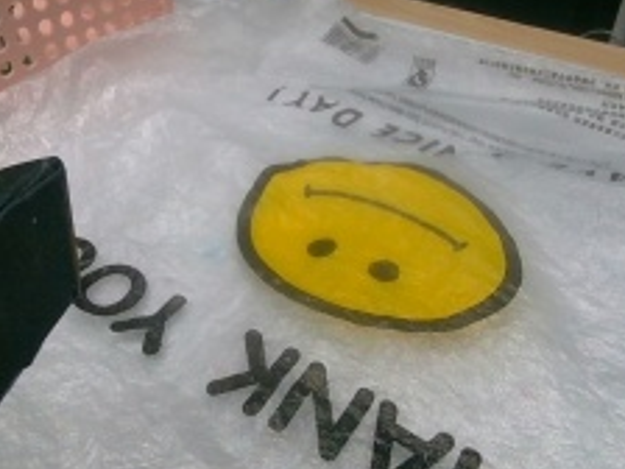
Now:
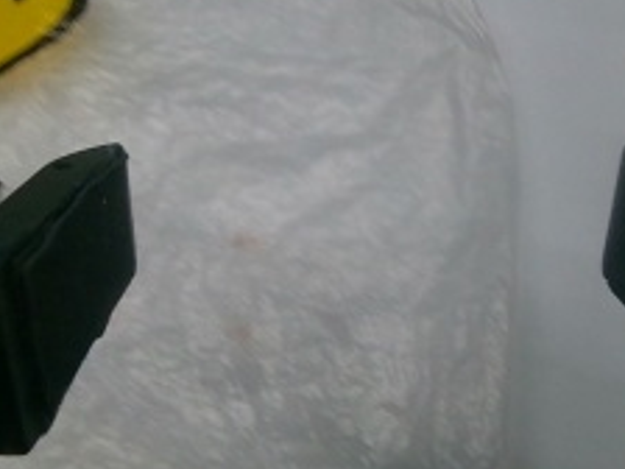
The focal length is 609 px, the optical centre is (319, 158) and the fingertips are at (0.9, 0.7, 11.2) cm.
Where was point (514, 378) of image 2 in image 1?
out of view
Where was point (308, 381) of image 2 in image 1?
out of view
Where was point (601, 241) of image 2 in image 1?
out of view
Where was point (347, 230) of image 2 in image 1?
out of view
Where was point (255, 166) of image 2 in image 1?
out of view
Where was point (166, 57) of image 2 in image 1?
[616, 349]
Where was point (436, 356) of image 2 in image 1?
out of view
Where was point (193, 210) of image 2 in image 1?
out of view
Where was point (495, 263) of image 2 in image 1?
out of view
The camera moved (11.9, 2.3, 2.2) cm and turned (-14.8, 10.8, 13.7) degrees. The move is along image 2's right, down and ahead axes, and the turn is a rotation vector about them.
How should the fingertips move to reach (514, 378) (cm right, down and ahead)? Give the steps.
In image 1: out of view, so can't triangulate
Depth by eye ≈ 13.2 cm
Right of the camera = (x - centre x) × depth / focal length = (514 - 319) × 13.2 / 609 = 4.2 cm
Down from the camera = (y - centre y) × depth / focal length = (378 - 158) × 13.2 / 609 = 4.8 cm
From the fingertips = (right, down, depth) - fingertips = (4.2, 4.8, 13.2) - (0.9, 0.7, 11.2) = (3.3, 4.1, 2.0) cm
Would the fingertips close on that exact spot? no
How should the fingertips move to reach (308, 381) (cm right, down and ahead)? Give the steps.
In image 1: out of view, so can't triangulate
Depth by eye ≈ 13.3 cm
Right of the camera = (x - centre x) × depth / focal length = (308 - 319) × 13.3 / 609 = -0.2 cm
Down from the camera = (y - centre y) × depth / focal length = (381 - 158) × 13.3 / 609 = 4.9 cm
From the fingertips = (right, down, depth) - fingertips = (-0.2, 4.9, 13.3) - (0.9, 0.7, 11.2) = (-1.1, 4.2, 2.1) cm
Would the fingertips close on that exact spot? no
